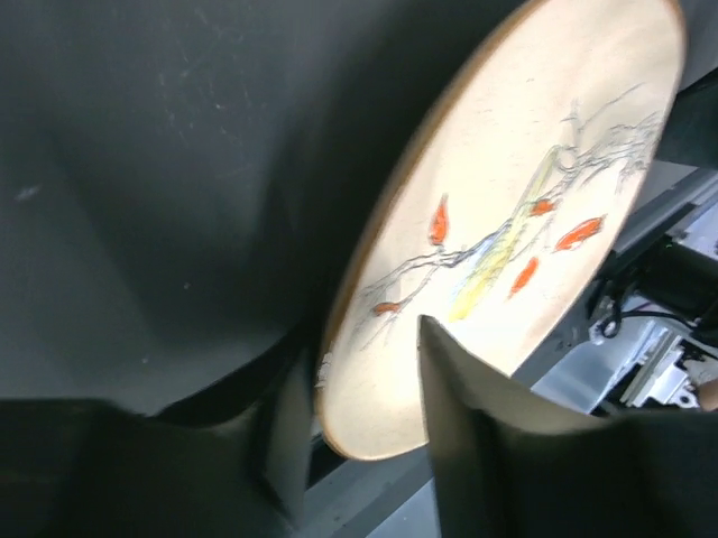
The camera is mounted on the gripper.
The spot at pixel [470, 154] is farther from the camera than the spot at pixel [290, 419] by 42 millimetres.
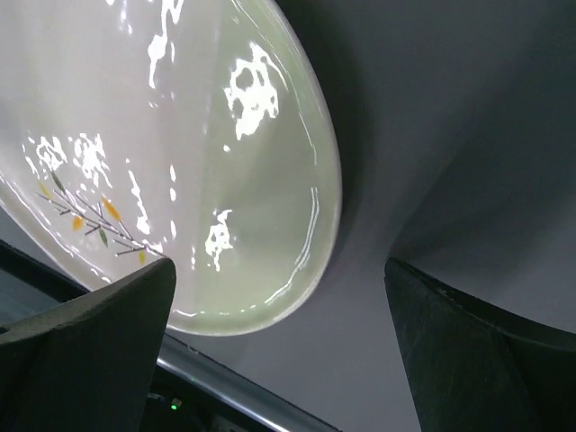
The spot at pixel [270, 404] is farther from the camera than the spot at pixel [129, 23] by 123 millimetres.
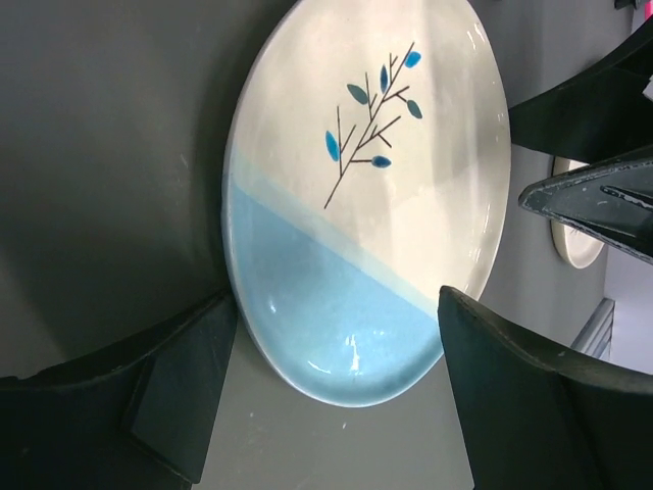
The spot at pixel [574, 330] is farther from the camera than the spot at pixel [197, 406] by 397 millimetres.
